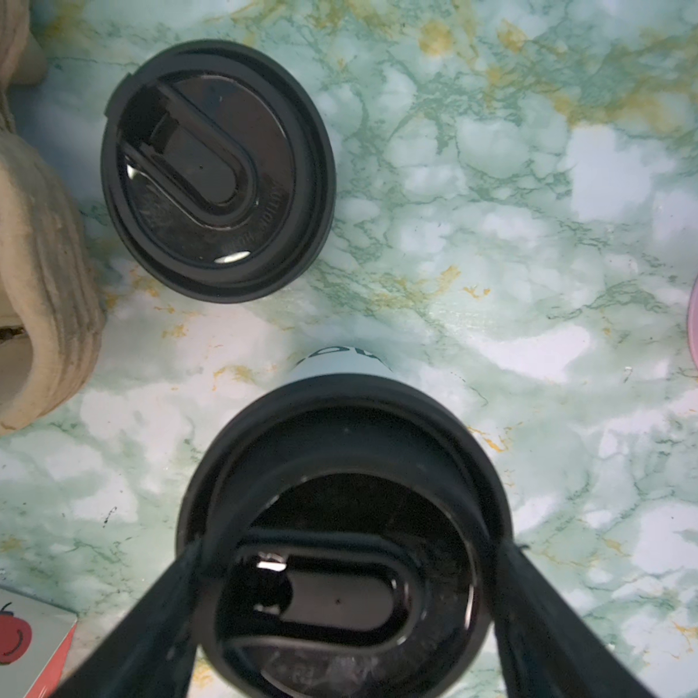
offset fingertips→the black sip lid at (345, 483), gripper frame, all three axes
Answer in millimeters.
Answer:
1 right, 23 up and 0 forward
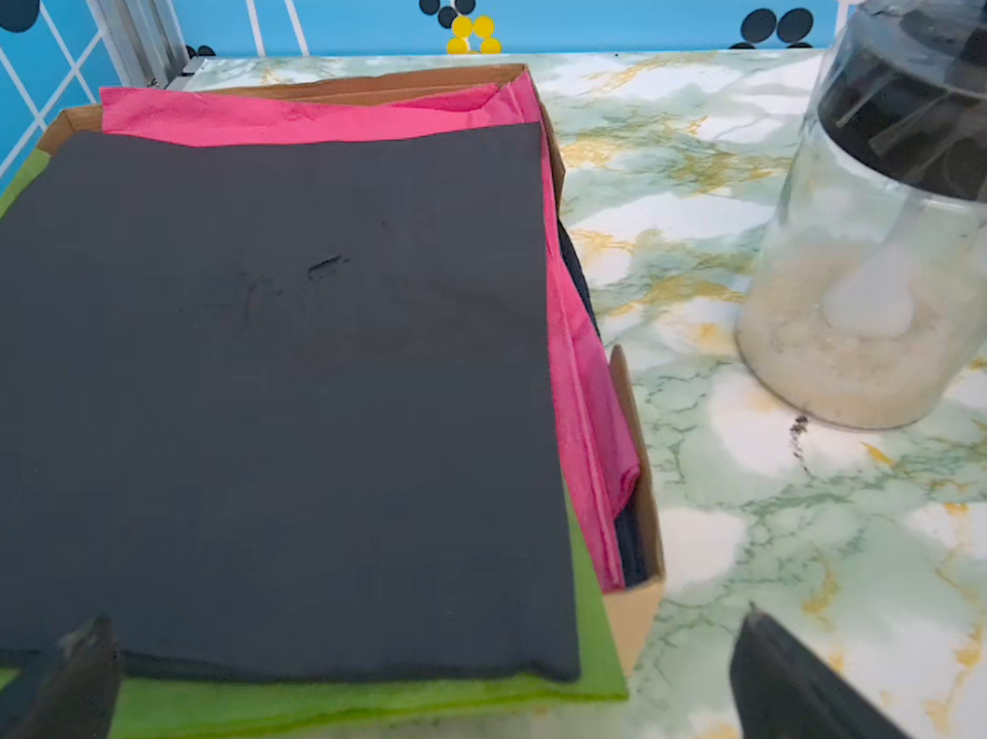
offset fingertips→the sugar jar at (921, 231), gripper frame, all three axes
Answer in millimeters.
Answer:
124 right, 29 up and 80 forward
